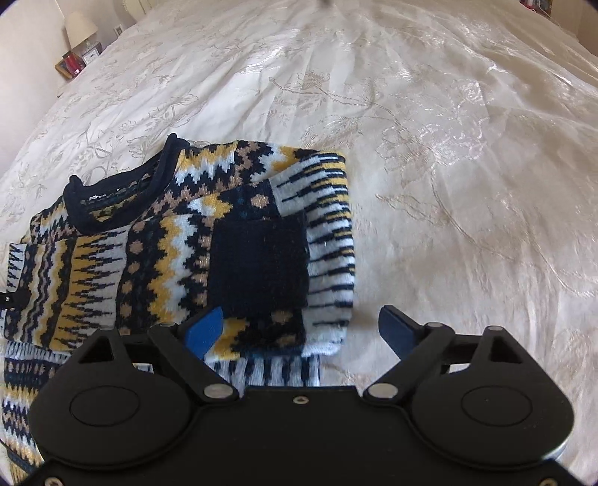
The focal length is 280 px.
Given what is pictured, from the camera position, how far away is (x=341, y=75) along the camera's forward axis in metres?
0.274

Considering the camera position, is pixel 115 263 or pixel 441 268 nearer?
pixel 441 268

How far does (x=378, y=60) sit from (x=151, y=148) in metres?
0.297

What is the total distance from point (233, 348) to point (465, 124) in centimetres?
25.4

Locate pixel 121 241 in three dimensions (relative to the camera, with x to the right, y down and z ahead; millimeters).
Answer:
(-151, -3, 196)

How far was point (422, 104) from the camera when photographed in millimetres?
226

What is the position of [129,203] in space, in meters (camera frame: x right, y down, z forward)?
(-0.170, -0.041, 0.231)

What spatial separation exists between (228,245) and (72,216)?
0.225m

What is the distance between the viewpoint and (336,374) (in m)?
0.141

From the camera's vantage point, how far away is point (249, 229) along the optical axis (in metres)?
0.185

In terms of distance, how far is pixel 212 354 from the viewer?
14.7 centimetres

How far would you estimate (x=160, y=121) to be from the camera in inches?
11.59

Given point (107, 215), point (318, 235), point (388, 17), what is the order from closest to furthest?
point (318, 235) < point (107, 215) < point (388, 17)

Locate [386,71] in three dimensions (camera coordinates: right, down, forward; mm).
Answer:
(98, -204, 270)

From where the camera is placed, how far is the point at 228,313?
160 millimetres

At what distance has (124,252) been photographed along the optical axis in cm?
19.1

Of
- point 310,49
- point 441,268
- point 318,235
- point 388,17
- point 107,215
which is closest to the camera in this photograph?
point 441,268

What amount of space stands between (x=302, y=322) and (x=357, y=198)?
93 millimetres

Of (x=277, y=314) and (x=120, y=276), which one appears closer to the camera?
(x=277, y=314)

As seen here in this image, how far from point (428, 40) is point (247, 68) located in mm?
277

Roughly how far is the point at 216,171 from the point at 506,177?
22.9 cm

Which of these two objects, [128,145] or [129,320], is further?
[128,145]

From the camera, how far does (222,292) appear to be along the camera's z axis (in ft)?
0.547
